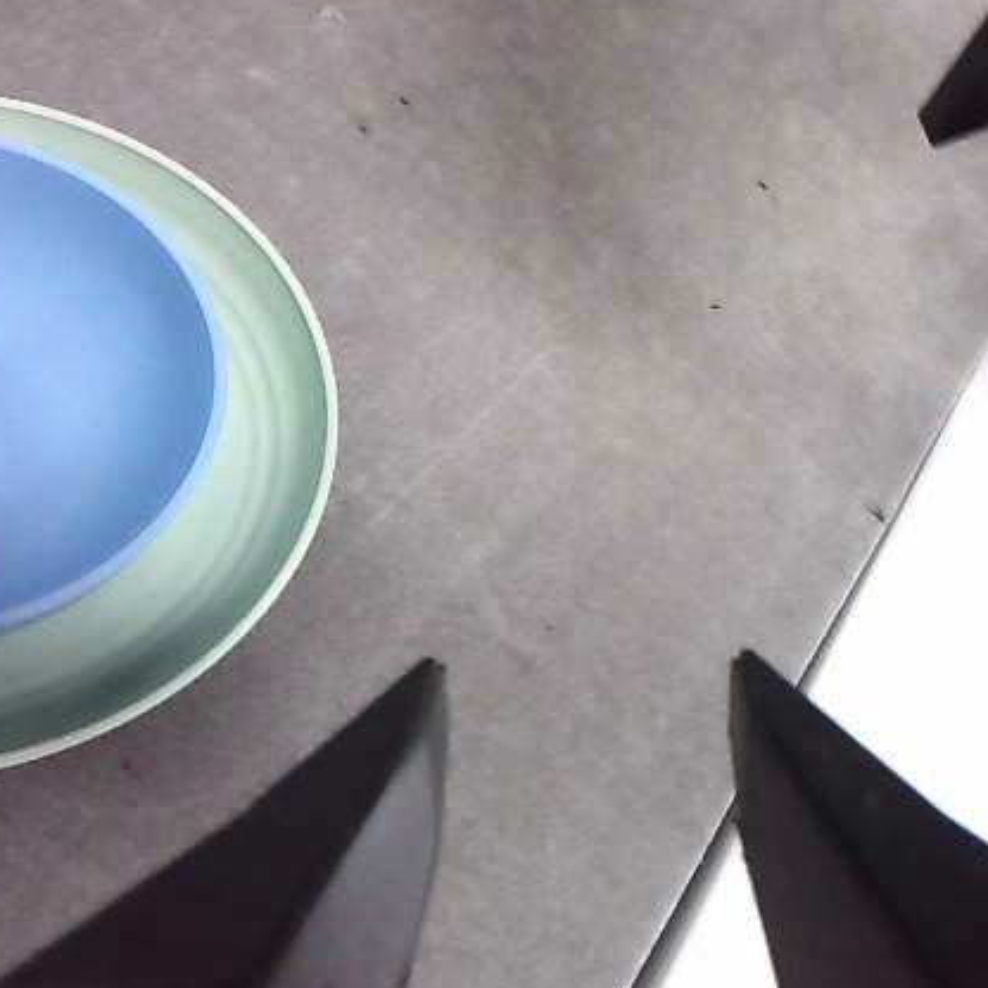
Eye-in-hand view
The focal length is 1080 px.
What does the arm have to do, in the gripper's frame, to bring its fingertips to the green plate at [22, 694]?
The gripper should go 5.6 in to the left, 3.3 in down and 4.8 in forward.
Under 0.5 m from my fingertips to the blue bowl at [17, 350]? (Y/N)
Y
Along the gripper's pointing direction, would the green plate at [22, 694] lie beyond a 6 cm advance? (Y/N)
Y
